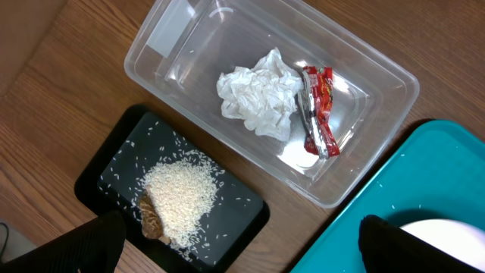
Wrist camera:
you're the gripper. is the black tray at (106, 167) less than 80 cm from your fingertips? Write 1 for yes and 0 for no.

1

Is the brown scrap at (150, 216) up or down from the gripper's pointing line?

down

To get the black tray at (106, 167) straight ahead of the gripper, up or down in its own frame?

down

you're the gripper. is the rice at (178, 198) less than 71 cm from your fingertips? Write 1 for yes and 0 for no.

1

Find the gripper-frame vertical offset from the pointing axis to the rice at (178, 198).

down: 19.9 cm

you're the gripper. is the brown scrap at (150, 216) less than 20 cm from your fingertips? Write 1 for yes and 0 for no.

0

